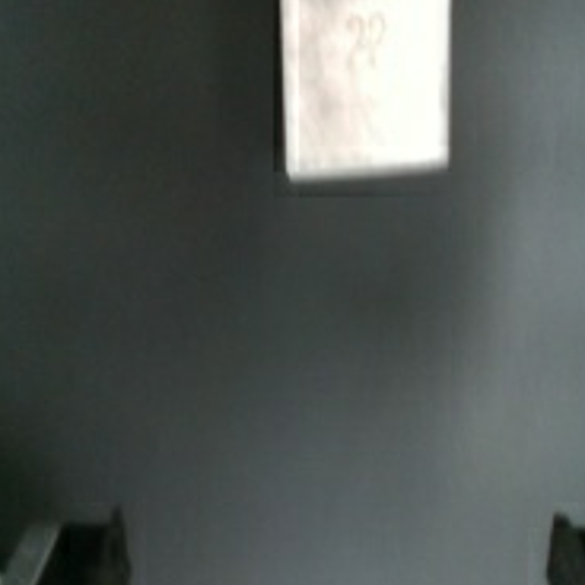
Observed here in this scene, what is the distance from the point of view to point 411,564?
14.1cm

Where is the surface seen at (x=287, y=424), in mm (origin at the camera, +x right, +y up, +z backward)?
(-1, -20, -134)

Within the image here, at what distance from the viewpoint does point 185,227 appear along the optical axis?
0.416 feet

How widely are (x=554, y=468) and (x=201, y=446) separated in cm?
9.7

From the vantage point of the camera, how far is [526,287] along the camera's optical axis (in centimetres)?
13.2

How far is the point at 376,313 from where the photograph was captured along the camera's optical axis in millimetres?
131

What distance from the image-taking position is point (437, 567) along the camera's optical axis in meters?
0.14

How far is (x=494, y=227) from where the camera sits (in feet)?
0.42

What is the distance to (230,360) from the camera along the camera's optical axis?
5.19 inches

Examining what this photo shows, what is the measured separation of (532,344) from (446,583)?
4.5cm

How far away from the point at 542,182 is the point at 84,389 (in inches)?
4.80

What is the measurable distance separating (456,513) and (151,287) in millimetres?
90

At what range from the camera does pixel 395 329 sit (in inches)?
5.20

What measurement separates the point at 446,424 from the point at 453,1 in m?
0.06

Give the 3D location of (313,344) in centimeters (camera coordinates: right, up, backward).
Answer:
(0.5, -0.8, -13.2)

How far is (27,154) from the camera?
12.4 cm

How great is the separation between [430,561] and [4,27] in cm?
13.3

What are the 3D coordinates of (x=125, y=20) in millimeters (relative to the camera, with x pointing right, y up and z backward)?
(-39, 36, -120)
